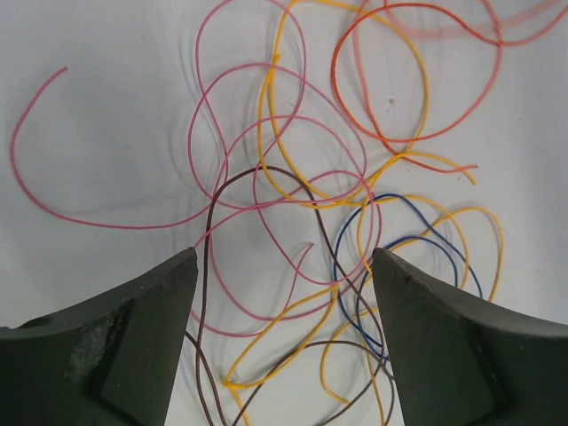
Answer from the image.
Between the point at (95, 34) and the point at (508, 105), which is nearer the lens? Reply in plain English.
The point at (95, 34).
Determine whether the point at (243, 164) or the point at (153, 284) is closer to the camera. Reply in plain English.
The point at (153, 284), it seems.
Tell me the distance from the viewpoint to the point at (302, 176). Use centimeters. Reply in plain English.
I'd say 20.2 cm.
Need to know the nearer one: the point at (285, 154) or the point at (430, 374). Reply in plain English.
Pretty sure it's the point at (430, 374).
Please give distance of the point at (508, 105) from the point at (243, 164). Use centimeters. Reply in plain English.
I'd say 21.7 cm.
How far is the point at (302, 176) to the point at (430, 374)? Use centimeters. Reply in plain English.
Just about 13.2 cm.
